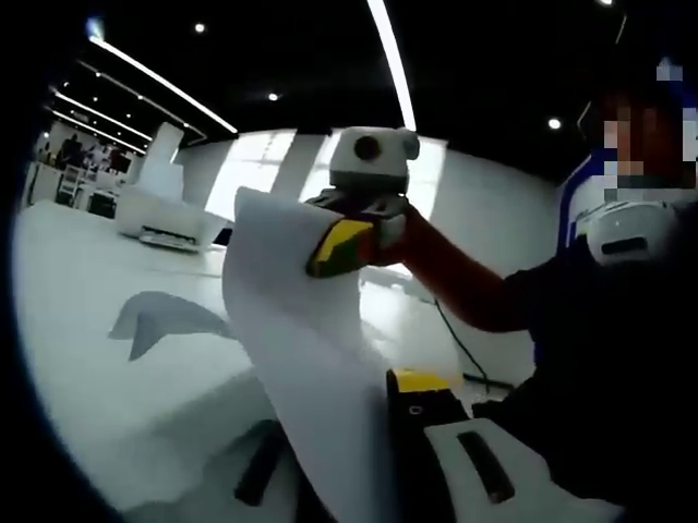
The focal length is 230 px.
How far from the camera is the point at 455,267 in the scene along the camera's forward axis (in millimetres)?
320

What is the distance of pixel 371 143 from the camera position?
21.0cm

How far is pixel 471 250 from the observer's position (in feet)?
7.278
